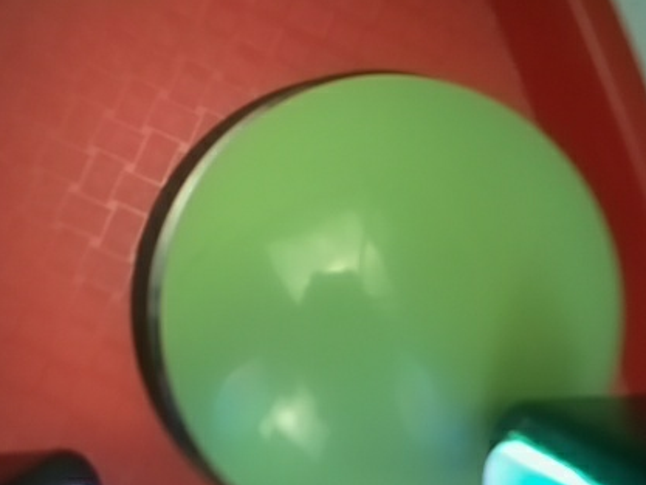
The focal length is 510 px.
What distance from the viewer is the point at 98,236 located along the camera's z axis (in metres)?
0.101

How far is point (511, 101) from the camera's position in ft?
0.385

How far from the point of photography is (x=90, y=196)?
0.102 meters

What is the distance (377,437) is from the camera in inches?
2.72

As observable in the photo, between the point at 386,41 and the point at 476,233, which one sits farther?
the point at 386,41

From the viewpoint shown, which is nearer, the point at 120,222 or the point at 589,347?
the point at 589,347

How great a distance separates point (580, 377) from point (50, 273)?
0.098 meters

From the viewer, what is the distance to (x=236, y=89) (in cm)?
10.8

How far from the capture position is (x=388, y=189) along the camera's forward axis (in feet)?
0.239

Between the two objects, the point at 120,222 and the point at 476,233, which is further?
the point at 120,222

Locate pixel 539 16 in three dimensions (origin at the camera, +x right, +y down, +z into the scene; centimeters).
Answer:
(4.5, -4.7, 11.0)

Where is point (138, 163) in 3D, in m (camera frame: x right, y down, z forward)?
(-0.037, -0.016, 0.104)

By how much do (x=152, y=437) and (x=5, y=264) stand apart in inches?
1.80

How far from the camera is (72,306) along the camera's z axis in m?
0.099

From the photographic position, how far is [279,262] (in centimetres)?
6.9

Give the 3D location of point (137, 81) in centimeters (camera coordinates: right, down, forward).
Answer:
(-3.8, -3.3, 10.5)

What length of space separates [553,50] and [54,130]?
0.339 ft

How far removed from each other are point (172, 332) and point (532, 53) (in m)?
0.096

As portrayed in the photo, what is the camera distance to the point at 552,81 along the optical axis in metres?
0.112

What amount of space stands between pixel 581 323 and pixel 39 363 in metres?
0.099
